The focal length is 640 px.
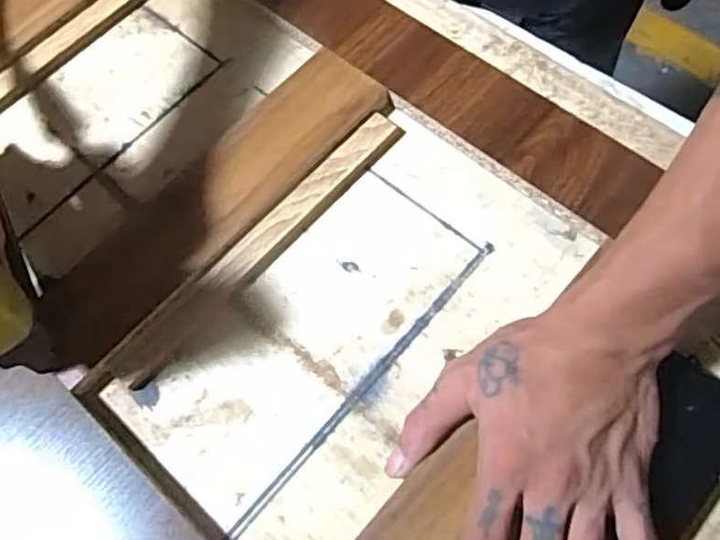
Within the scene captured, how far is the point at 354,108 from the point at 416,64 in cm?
5.6

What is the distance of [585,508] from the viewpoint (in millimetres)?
290

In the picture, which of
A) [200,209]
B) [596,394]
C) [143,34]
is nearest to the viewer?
[596,394]

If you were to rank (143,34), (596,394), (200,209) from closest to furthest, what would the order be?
(596,394) → (200,209) → (143,34)

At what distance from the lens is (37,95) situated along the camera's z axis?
18.40 inches

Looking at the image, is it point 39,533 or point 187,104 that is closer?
point 39,533

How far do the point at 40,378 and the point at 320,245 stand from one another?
0.583 ft

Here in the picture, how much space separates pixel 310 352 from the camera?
14.73 inches

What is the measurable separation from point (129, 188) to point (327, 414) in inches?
7.95

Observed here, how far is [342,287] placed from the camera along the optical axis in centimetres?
39.0

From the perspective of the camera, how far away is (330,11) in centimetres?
46.2

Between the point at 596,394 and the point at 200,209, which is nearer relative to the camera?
the point at 596,394

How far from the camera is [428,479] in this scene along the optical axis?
0.326 metres

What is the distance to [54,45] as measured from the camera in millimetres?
477

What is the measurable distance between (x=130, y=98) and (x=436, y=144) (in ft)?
0.728

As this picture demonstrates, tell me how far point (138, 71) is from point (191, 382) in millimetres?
245

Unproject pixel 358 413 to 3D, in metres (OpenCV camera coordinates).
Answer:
(-0.001, 0.080, 0.357)

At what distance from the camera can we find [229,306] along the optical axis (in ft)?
1.268

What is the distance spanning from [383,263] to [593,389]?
14.6 centimetres

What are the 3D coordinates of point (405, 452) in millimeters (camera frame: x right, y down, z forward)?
(23, 94, 330)

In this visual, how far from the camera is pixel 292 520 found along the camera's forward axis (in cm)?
33.8

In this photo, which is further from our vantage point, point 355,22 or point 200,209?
point 355,22

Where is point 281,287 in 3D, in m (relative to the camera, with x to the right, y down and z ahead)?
(-0.048, 0.010, 0.392)
